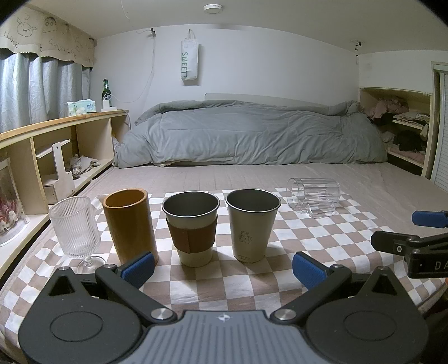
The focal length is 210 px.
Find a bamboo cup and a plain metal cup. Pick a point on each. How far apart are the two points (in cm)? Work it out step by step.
Bamboo cup: pixel (130, 224), depth ≈ 27.1 cm
Plain metal cup: pixel (252, 224), depth ≈ 29.5 cm
Offset in the image plane ≈ 17.0 cm
Depth offset = 29.5 − 27.1 = 2.4 cm
Total distance = √(offset in the image plane² + depth offset²) = √(17.0² + 2.4²) = 17.2 cm
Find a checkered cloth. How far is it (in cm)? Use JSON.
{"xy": [322, 238], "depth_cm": 39.4}
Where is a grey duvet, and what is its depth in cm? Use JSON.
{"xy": [246, 134], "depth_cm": 115.5}
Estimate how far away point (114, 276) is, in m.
0.082
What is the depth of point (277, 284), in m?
0.296
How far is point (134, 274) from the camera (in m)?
0.111
